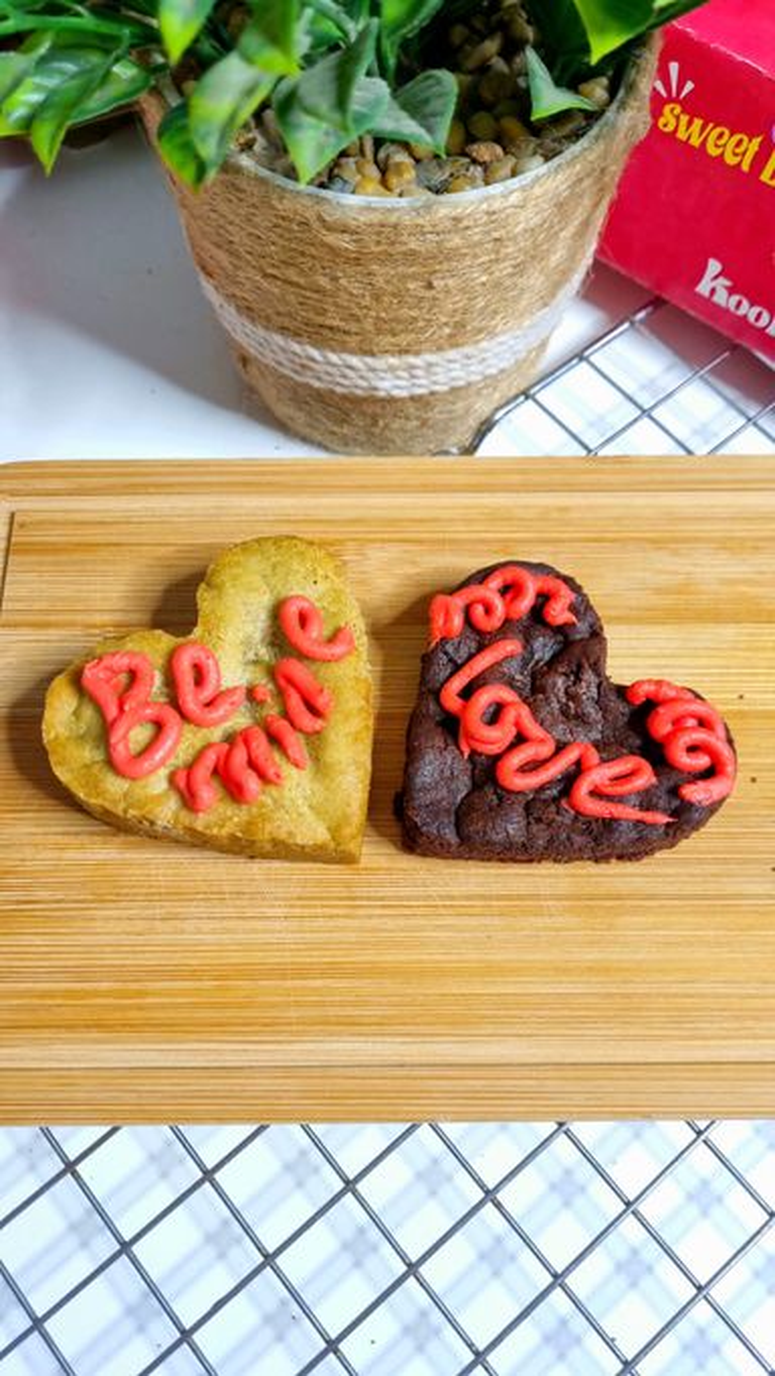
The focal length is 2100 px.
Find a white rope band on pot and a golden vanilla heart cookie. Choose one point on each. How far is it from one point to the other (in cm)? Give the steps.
White rope band on pot: at (390, 364), depth ≈ 49.5 cm
Golden vanilla heart cookie: at (229, 715), depth ≈ 47.5 cm
Difference in the image plane ≈ 9.0 cm
Depth difference = 49.5 − 47.5 = 2.0 cm
Straight-line distance = √(difference in the image plane² + depth difference²) = √(9.0² + 2.0²) = 9.2 cm
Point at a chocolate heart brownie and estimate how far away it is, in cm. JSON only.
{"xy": [549, 733], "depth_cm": 47.7}
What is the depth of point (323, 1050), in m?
0.47
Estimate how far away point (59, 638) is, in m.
0.50
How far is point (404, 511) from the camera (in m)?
0.52
